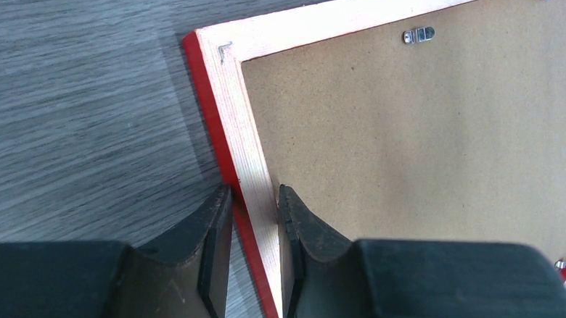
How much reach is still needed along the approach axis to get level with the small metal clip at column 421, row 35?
That'd be 0.093 m.

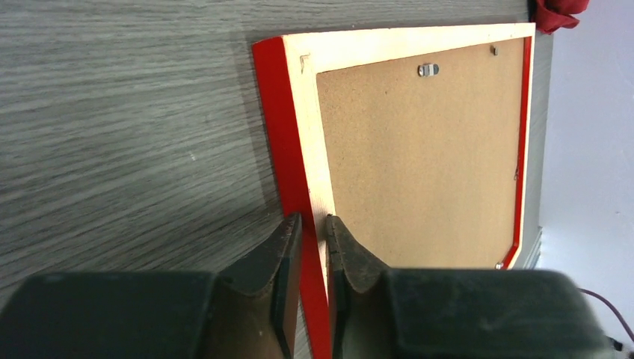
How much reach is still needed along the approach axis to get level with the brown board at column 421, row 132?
That'd be 0.096 m.

